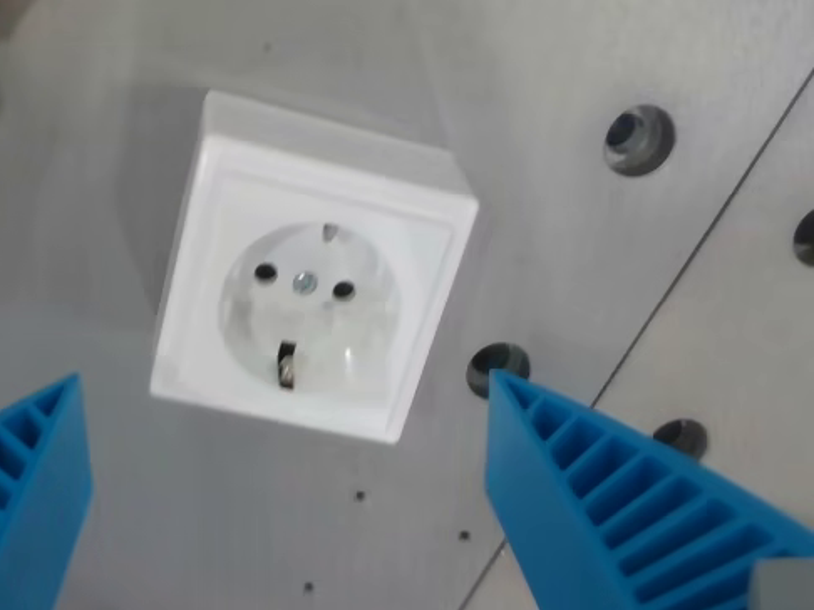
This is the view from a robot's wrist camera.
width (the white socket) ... 0.060 meters
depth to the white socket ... 0.229 meters
